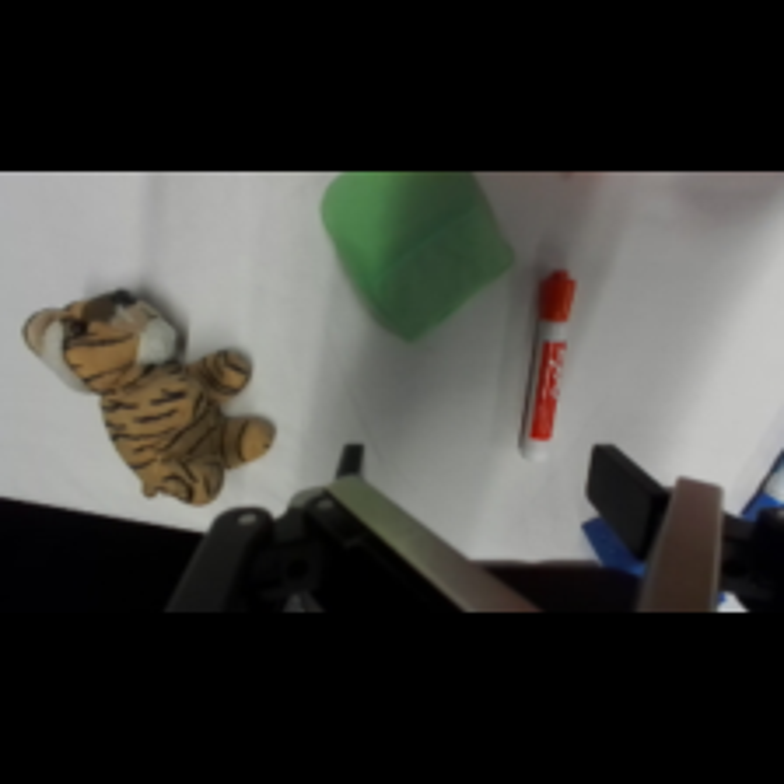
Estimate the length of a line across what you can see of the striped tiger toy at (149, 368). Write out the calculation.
Physical size ≈ 11.9 cm
Opposite edges: (95, 299), (226, 467)
Size in pixels = sqrt((226 - 95)^2 + (467 - 299)^2) = 213 px
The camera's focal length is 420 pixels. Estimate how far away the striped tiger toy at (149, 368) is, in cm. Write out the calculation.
Depth = focal length * physical size / size in pixels = 420 * 11.9 / 213 = 23.5 cm
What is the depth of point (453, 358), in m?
0.283
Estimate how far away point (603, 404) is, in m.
0.291
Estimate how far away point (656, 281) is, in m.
0.263
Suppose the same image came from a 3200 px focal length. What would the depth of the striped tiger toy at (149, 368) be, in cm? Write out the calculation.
Depth = focal length * physical size / size in pixels = 3200 * 11.9 / 213 = 178.8 cm
